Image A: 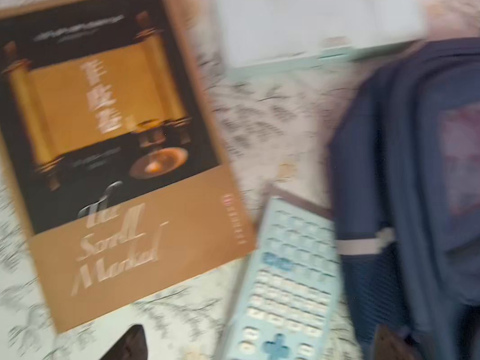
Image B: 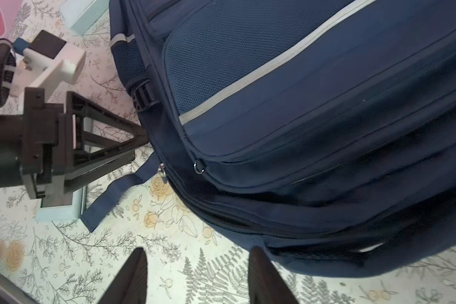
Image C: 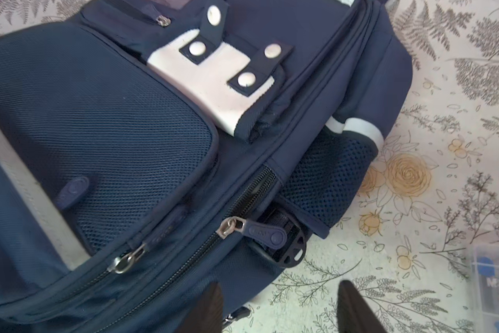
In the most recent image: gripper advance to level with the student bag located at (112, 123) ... 115 mm
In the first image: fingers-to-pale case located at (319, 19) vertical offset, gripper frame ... up 79 mm
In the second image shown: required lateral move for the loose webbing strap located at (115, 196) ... left
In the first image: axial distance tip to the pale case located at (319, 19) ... 219 mm
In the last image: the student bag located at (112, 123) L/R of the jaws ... left
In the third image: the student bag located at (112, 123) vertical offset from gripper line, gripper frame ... up 18 mm
